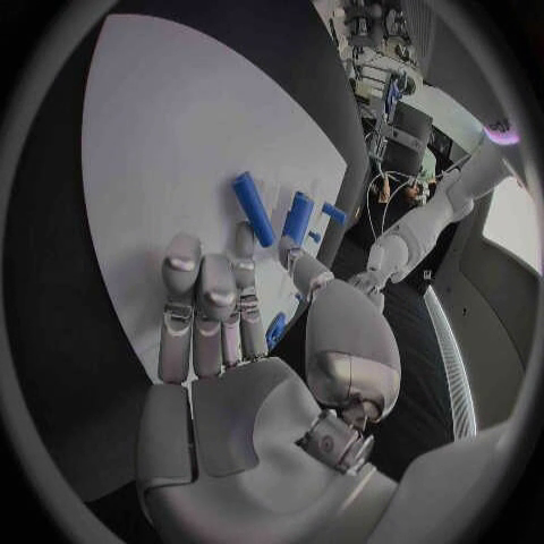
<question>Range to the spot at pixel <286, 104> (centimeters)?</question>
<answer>approx. 10.3 cm</answer>
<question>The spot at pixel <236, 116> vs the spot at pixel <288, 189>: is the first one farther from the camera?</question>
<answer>no</answer>
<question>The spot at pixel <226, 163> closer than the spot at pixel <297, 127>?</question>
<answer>yes</answer>
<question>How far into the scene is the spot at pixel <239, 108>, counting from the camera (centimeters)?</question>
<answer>approx. 7.9 cm</answer>
